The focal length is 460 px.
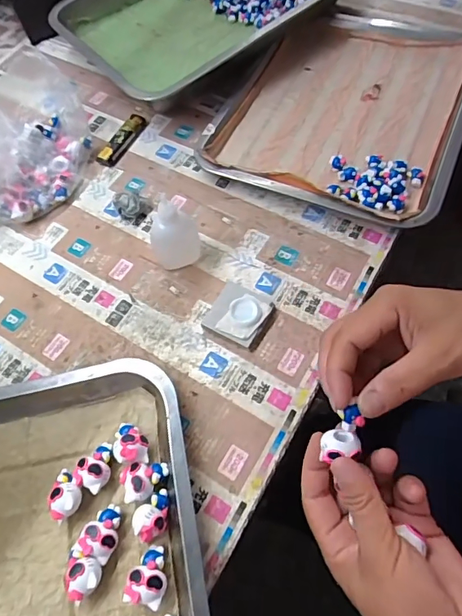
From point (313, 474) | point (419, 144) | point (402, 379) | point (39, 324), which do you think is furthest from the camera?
point (419, 144)

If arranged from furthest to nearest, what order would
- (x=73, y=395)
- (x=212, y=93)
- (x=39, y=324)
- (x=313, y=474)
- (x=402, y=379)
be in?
(x=212, y=93) → (x=39, y=324) → (x=73, y=395) → (x=313, y=474) → (x=402, y=379)

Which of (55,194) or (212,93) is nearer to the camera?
(55,194)

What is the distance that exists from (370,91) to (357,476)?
43.5cm

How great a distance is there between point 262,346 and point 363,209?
166 mm

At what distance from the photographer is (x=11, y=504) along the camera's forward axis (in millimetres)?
353

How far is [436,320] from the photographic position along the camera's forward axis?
282 mm

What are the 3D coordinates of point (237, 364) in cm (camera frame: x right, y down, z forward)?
(0.6, 4.8, 39.5)

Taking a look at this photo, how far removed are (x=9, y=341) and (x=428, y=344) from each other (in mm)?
354

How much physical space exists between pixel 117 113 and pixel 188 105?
0.089m

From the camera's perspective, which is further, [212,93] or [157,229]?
[212,93]

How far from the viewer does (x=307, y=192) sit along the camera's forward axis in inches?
17.78

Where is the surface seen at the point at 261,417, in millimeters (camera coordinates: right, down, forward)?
(25, 88, 374)

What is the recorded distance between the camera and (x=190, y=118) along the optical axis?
1.750ft

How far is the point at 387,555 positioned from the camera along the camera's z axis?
0.266m

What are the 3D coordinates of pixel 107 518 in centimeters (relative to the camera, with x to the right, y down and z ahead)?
(-8.8, 14.9, 33.3)

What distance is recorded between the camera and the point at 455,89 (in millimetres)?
502

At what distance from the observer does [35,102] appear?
555mm

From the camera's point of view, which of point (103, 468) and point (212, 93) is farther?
point (212, 93)

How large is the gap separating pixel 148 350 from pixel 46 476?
0.415 ft

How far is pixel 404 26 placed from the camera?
536 mm

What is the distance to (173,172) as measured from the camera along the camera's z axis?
50.3cm

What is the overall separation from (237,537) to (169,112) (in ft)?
1.489
